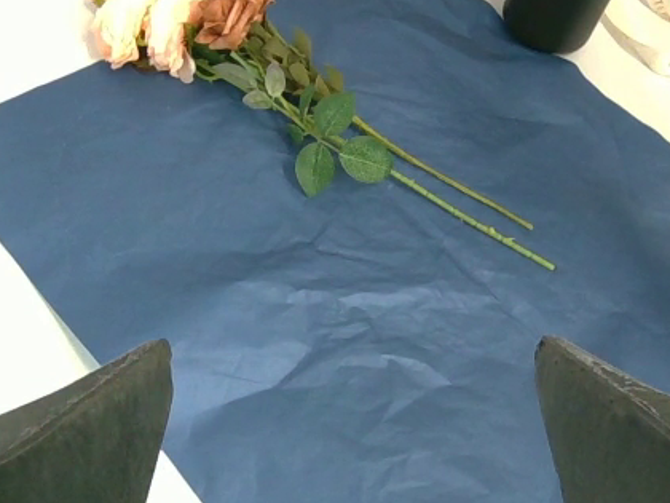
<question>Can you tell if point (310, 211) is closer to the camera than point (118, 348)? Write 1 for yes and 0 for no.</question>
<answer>0</answer>
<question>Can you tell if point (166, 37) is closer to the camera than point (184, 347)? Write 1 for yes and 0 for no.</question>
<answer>0</answer>
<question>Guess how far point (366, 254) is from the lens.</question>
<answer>~0.490m</answer>
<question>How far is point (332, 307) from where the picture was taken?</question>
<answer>~0.458m</answer>
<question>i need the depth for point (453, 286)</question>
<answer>~0.488m</answer>
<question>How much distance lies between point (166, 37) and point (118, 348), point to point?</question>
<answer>~0.263m</answer>
